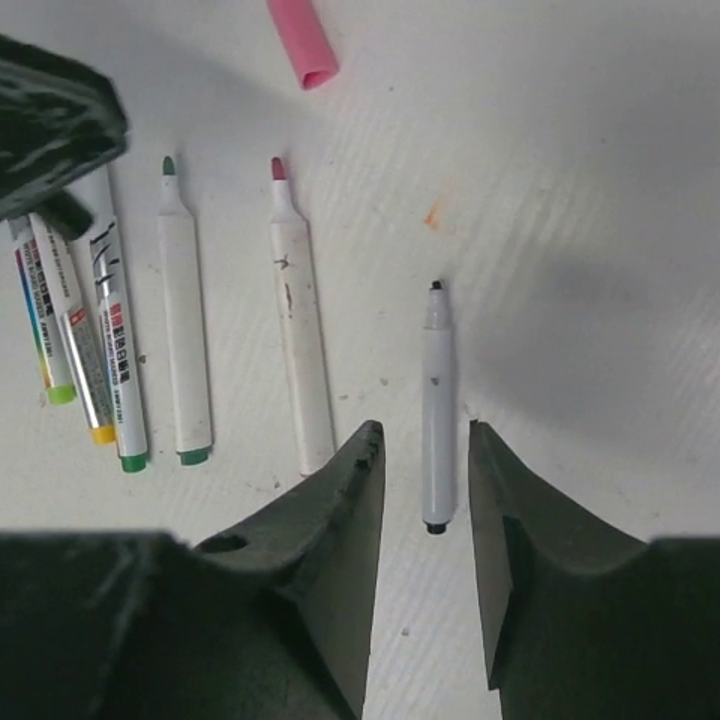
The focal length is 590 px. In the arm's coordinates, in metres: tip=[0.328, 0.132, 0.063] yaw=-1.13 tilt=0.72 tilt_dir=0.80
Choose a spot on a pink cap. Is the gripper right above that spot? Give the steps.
Pink cap: pixel (312, 75)
Going straight down, the gripper lands at: (468, 390)
Gap right in the picture ≈ -0.051 m
Gap up in the picture ≈ 0.098 m
Picture right, in the arm's axes = (cos(yaw), sin(yaw)) = (cos(-1.13), sin(-1.13)) = (0.427, -0.904)
Picture up, in the arm's axes = (-sin(yaw), cos(yaw)) = (0.904, 0.427)
Move = gap right × picture right + gap up × picture up = -0.051 × (0.427, -0.904) + 0.098 × (0.904, 0.427) = (0.067, 0.088) m
New position = tip + move = (0.328, 0.132) + (0.067, 0.088) = (0.395, 0.220) m
Distance to move = √(0.067² + 0.088²) = 0.111 m
Lined up (within 0.02 m)? 0.111 ≥ 0.02, so no
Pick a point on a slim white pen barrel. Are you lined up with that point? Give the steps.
Slim white pen barrel: pixel (176, 225)
Going straight down, the gripper lands at: (468, 390)
Gap right in the picture ≈ -0.102 m
Gap up in the picture ≈ 0.053 m
Picture right, in the arm's axes = (cos(yaw), sin(yaw)) = (cos(-1.13), sin(-1.13)) = (0.427, -0.904)
Picture up, in the arm's axes = (-sin(yaw), cos(yaw)) = (0.904, 0.427)
Move = gap right × picture right + gap up × picture up = -0.102 × (0.427, -0.904) + 0.053 × (0.904, 0.427) = (0.004, 0.115) m
New position = tip + move = (0.328, 0.132) + (0.004, 0.115) = (0.332, 0.247) m
Distance to move = √(0.004² + 0.115²) = 0.115 m
Lined up (within 0.02 m)? 0.115 ≥ 0.02, so no
